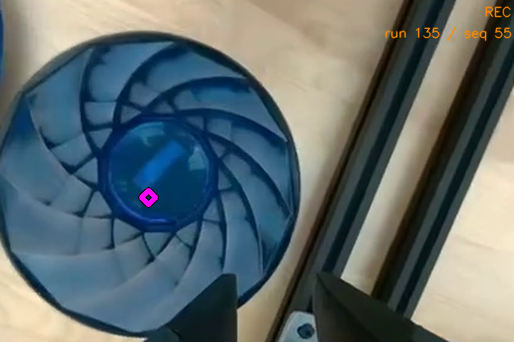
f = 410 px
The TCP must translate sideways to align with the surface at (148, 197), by 3.6 centimeters to the left.
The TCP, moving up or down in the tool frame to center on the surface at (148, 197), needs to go 1.9 centimeters up.
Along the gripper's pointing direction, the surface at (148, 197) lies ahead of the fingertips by 2.0 centimeters.
